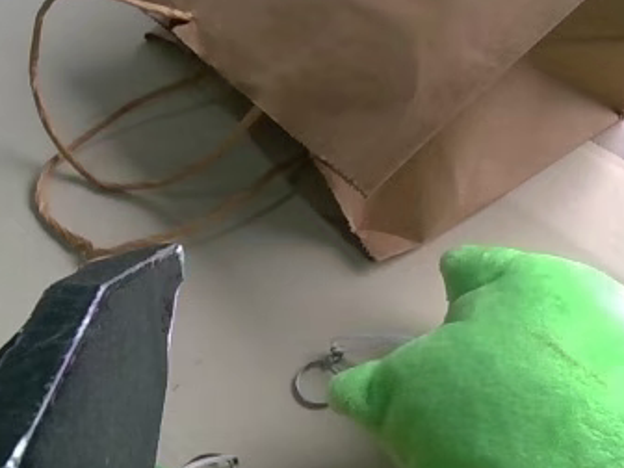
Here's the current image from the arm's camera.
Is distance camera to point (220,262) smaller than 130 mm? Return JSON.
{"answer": false}
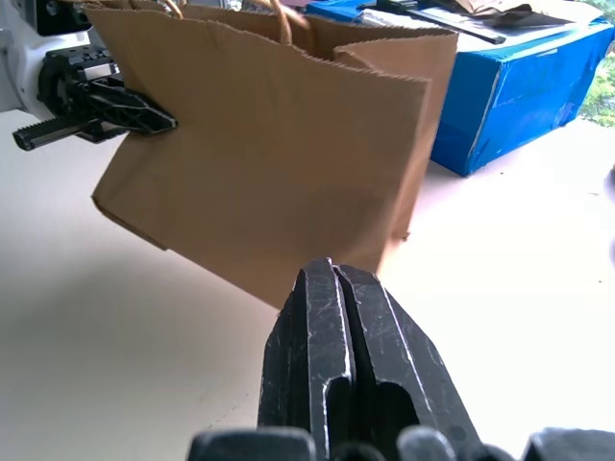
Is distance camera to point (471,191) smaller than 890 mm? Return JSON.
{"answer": true}
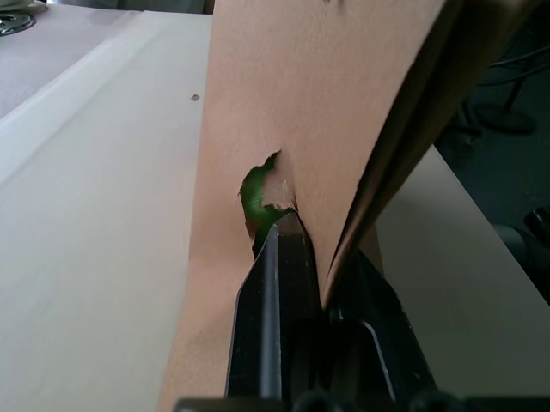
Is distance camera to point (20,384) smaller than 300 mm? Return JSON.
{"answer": true}
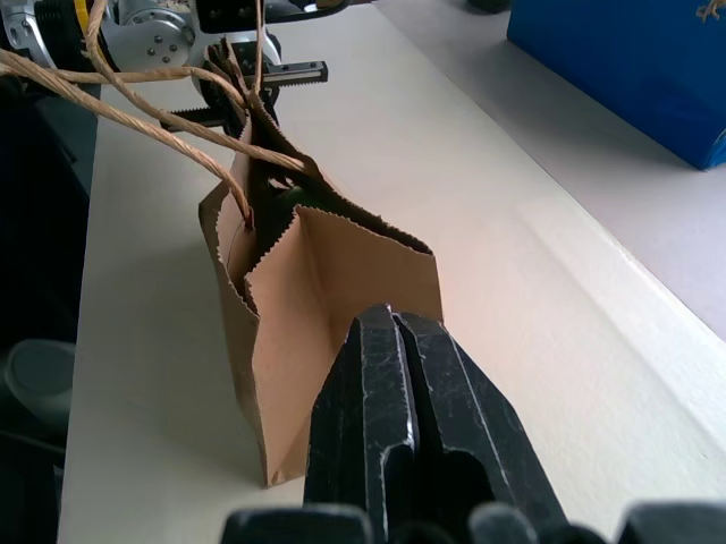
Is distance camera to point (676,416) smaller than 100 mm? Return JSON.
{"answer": false}
